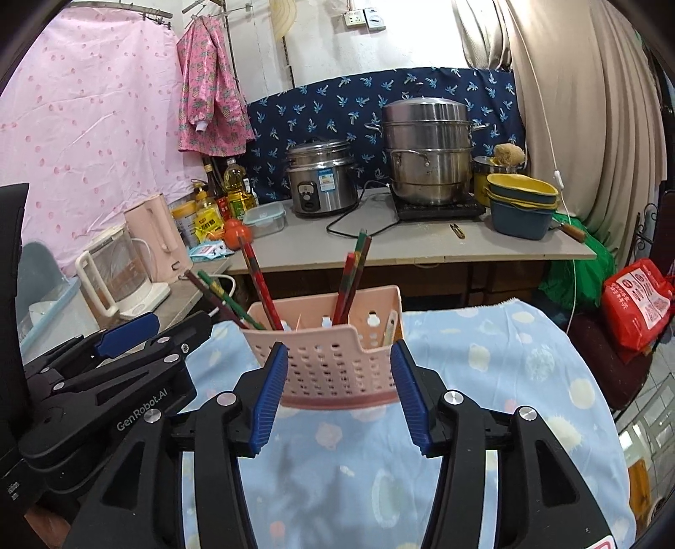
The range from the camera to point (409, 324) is 17 in.
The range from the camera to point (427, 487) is 8 in.
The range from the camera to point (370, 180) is 43 in.
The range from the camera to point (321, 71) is 35 in.
